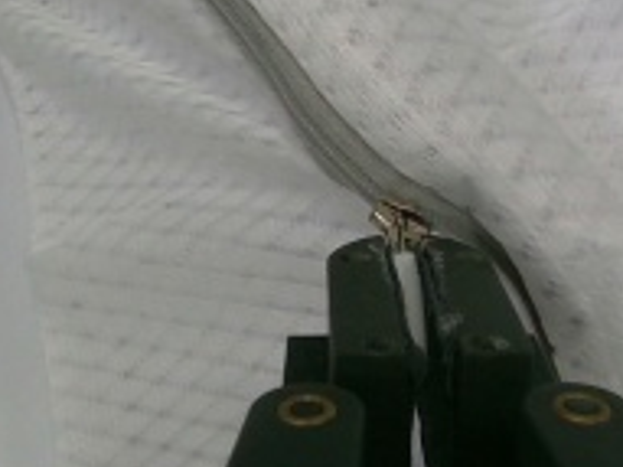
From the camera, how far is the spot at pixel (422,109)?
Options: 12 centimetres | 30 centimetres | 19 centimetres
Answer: 12 centimetres
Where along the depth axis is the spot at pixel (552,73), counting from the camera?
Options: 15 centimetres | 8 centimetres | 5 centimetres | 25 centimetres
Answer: 15 centimetres
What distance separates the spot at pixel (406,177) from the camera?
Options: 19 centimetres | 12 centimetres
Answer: 12 centimetres
